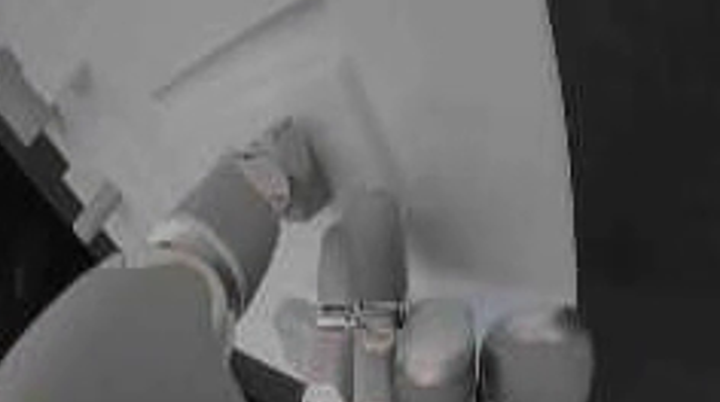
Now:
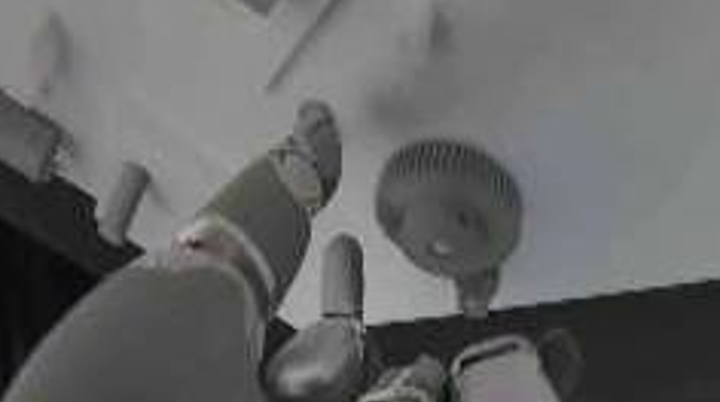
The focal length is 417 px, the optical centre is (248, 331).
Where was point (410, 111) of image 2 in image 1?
[314, 281]
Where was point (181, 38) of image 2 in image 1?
[180, 152]
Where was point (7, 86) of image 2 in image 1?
[25, 63]
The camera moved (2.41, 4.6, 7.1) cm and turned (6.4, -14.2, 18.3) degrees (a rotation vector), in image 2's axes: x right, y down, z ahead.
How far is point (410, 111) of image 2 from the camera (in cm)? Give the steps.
Same point in image 1: (314, 281)
Lens distortion: too large to triangulate
Depth ≈ 13.2 cm
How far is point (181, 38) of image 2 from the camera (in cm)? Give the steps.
Same point in image 1: (180, 152)
Lens distortion: too large to triangulate
Depth ≈ 14.2 cm
